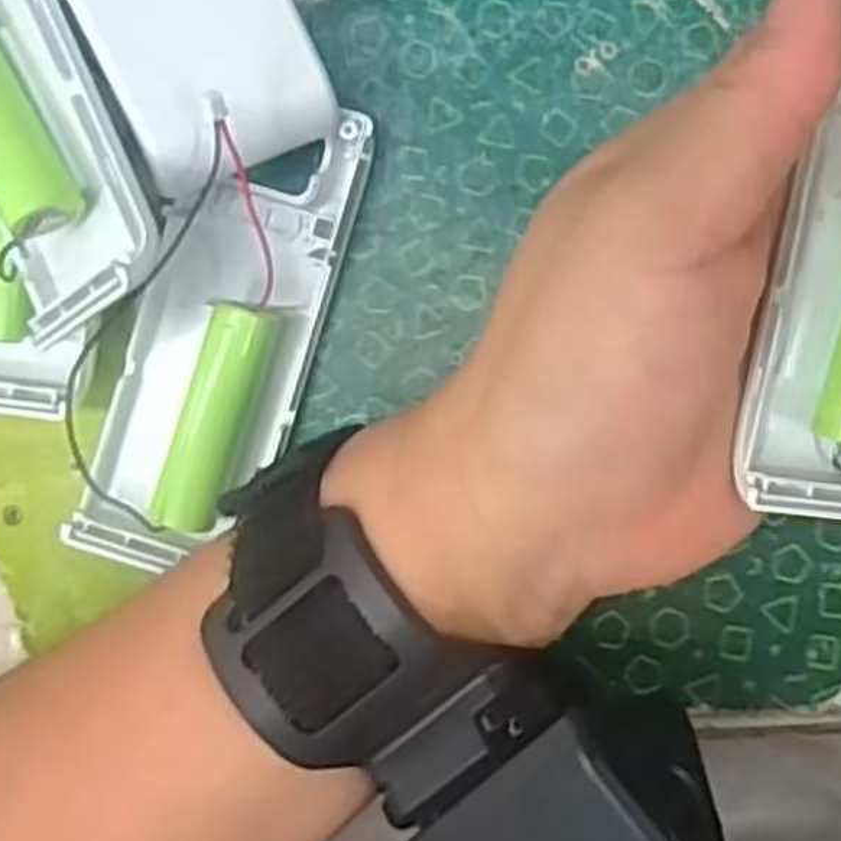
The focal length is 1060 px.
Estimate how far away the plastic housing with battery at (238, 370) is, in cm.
22.6
